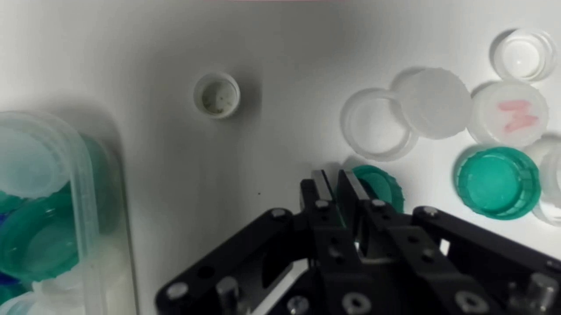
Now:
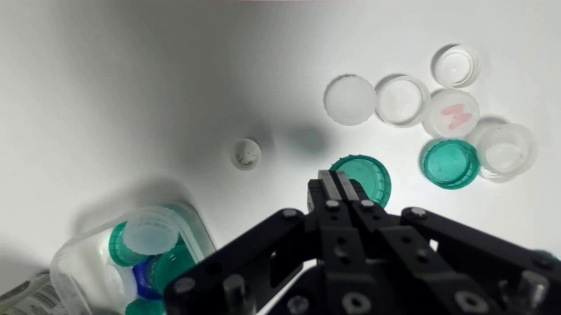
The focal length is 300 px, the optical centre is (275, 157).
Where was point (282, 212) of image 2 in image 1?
on the gripper
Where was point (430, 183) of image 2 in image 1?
[465, 206]
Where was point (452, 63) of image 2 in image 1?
[517, 53]
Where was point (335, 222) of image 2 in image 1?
on the gripper
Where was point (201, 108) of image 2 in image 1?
[176, 23]
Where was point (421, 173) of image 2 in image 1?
[452, 189]
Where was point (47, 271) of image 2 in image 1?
out of view
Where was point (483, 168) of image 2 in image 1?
[543, 201]
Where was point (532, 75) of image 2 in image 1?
out of view
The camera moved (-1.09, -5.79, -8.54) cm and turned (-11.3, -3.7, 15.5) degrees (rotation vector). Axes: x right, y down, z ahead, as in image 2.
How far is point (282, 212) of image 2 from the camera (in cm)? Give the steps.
Match in image 1: it moves with the camera, so can't triangulate
Depth by eye: about 12.1 cm
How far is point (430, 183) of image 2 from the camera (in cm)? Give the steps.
Match in image 1: (465, 206)
Lens distortion: small
Corrected for the turn = (465, 206) rotated by (11.3, 3.7, -15.5) degrees = (493, 90)
Disparity in y = 90 - 183 = -93 px
Pixels from centre = 90 - 157 = -67 px
Depth = (focal length * move down - pixels from centre * move ahead) / disparity = (300 * (-5.79) - (-67) * (-8.54)) / (-93) = (-1737 - 572.18) / (-93) = -2309.18 / (-93) = 24.8 cm
